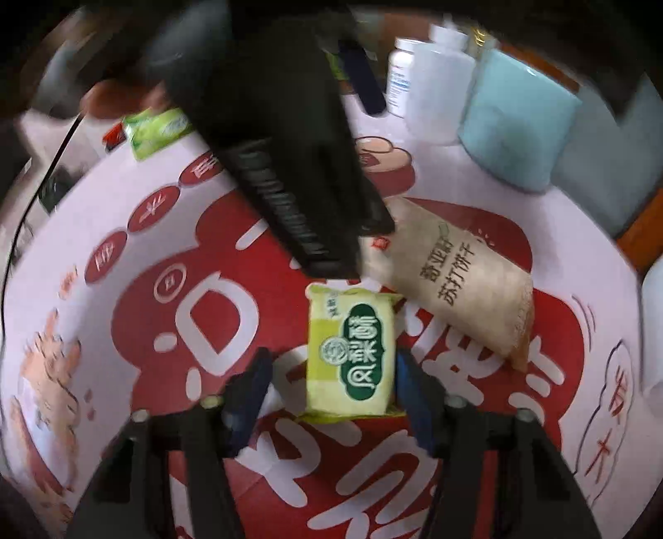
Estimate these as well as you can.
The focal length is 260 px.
[request] Find the depth of the surface at (x=516, y=421).
a) 1.2 inches
b) 2.2 inches
[reply] b)
[request] Give me the depth of the brown packet at pixel (x=460, y=282).
a) 2.9 inches
b) 1.6 inches
c) 5.1 inches
d) 0.9 inches
[reply] c)
[request] Depth to the surface at (x=397, y=197), please.
a) 6.2 inches
b) 4.0 inches
[reply] a)
[request] Which is farther from the spot the photo was taken from, the small yellow-green snack packet at pixel (x=352, y=356) or the red-and-pink table mat at pixel (x=124, y=199)?
a) the small yellow-green snack packet
b) the red-and-pink table mat
[reply] b)
